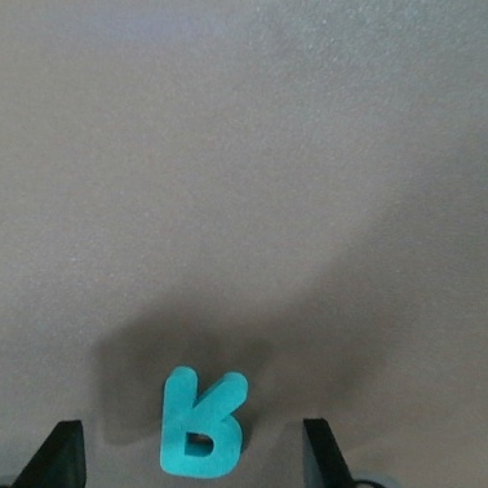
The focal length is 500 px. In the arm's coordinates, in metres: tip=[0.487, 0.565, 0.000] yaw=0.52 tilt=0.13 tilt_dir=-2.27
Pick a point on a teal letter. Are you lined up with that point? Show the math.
Teal letter: pixel (190, 416)
Where the gripper would land: (193, 435)
Offset right in the image ≈ 0.000 m
Offset up in the image ≈ 0.010 m
Image right, in the arm's axes = (cos(yaw), sin(yaw)) = (cos(0.52), sin(0.52)) = (0.868, 0.497)
Image up, in the arm's axes = (-sin(yaw), cos(yaw)) = (-0.497, 0.868)
Move = offset right × image right + offset up × image up = 0.000 × (0.868, 0.497) + 0.010 × (-0.497, 0.868) = (-0.005, 0.009) m
Target = tip + move = (0.487, 0.565) + (-0.005, 0.009) = (0.482, 0.574) m
Distance to move = √((-0.005)² + 0.009²) = 0.010 m
Lined up (within 0.02 m)? 0.010 < 0.02, so yes
